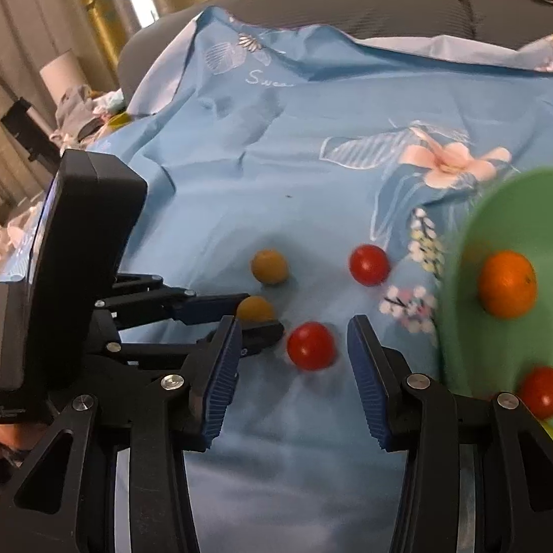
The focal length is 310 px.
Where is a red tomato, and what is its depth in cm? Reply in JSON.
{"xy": [311, 346], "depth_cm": 16.9}
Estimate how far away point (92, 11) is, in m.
0.732
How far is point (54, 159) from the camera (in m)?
1.074
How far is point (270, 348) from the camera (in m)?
0.196
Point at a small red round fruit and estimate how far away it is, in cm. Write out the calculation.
Location: (367, 259)
Edge pixels: (364, 244), (374, 285)
Size in pixels = sqrt((374 - 364)^2 + (285 - 244)^2) = 42 px
Real size ≈ 2.9 cm
Depth = focal length * real size / size in pixels = 310 * 2.9 / 42 = 21.4 cm
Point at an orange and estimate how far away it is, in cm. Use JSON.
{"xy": [508, 285], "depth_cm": 14.8}
